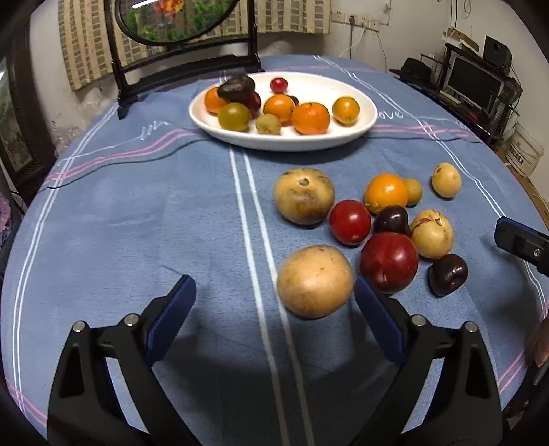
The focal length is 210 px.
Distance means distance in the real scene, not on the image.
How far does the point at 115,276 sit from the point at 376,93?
501mm

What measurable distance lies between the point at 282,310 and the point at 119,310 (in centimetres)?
11.9

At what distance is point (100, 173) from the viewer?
0.671 ft

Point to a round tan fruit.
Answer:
[315, 280]

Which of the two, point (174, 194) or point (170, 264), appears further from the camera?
point (174, 194)

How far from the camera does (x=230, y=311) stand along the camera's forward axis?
0.12m

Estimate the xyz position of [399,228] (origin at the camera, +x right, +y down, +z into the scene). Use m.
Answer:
(0.087, 0.007, 0.128)

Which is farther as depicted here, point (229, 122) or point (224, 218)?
point (229, 122)

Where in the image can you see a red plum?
[389,261]

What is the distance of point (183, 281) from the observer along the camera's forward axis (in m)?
0.10

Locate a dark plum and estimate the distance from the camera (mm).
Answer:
(448, 274), 105 mm

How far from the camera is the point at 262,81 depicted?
0.32 metres

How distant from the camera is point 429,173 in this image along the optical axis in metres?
0.20

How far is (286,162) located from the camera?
0.20 m

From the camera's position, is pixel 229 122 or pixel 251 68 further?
pixel 251 68

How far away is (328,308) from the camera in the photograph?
103 millimetres

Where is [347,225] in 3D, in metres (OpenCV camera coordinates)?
(0.048, 0.005, 0.132)

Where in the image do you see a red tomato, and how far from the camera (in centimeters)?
[350,221], 13.2 centimeters

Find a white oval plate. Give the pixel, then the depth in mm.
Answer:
(285,144), 184 mm

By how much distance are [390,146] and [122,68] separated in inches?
23.01

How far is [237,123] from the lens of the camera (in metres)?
0.21
